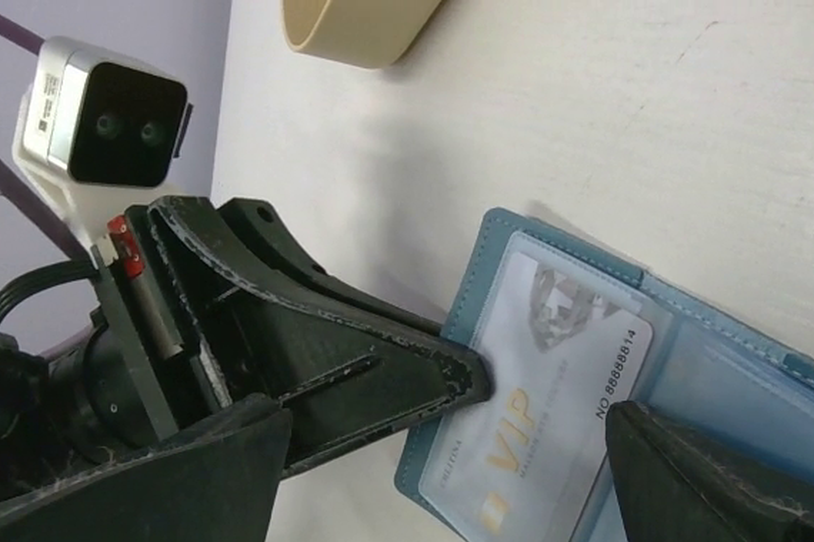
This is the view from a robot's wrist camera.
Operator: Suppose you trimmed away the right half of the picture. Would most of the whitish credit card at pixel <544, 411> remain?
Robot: No
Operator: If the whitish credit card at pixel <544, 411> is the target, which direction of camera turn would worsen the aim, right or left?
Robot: Left
